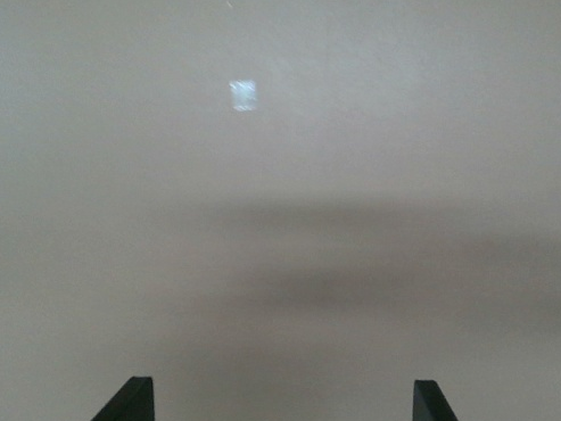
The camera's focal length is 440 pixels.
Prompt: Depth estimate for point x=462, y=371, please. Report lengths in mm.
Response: 525mm.

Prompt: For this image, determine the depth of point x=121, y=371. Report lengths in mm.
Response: 575mm.

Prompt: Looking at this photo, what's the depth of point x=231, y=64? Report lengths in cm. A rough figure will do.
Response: 48cm.

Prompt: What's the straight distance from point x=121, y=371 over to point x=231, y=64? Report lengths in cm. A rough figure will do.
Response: 41cm.

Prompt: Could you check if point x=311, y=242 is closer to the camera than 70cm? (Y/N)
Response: Y.

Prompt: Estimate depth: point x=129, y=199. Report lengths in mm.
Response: 526mm.

